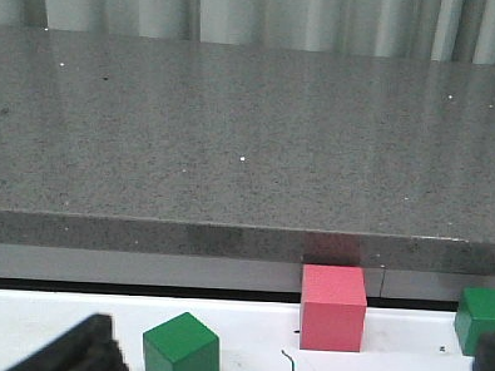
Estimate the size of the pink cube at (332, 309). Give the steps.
Real size ≈ 8.2 cm
Edge pixels: (331, 350), (335, 266)
Apparent size = √((335 - 331)² + (350 - 266)²) = 84 px
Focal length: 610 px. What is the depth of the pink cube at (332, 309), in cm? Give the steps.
Distance = focal length · real size / apparent size = 610 · 8.2 / 84 = 59.5 cm
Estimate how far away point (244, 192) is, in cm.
66.4
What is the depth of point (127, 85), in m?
0.911
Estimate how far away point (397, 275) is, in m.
0.643
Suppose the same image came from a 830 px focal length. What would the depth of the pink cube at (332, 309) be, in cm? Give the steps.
Distance = focal length · real size / apparent size = 830 · 8.2 / 84 = 81.0 cm
